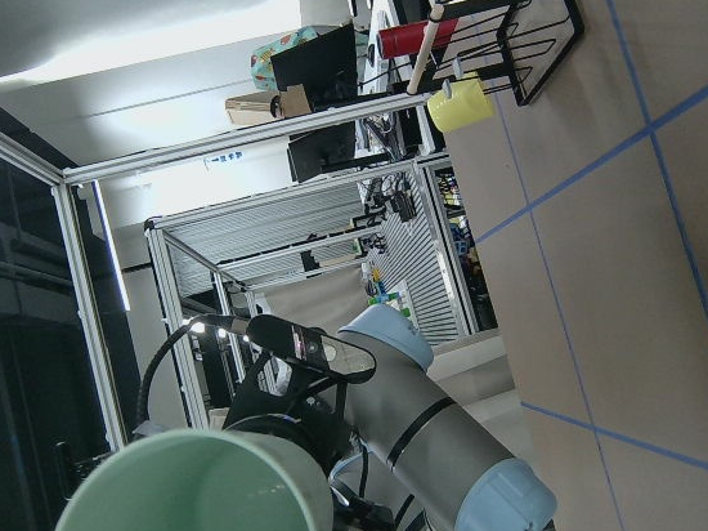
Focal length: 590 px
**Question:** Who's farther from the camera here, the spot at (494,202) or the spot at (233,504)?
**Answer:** the spot at (494,202)

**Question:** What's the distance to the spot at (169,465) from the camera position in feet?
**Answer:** 0.7 feet

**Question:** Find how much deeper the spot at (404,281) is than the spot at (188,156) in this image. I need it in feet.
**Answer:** 4.8 feet

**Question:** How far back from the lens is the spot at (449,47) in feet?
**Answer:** 4.2 feet

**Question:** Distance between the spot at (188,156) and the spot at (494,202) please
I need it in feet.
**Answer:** 2.5 feet

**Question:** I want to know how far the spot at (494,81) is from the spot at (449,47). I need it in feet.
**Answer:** 0.9 feet

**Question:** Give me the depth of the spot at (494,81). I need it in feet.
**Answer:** 3.4 feet

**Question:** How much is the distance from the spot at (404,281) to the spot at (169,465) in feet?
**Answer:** 9.0 feet

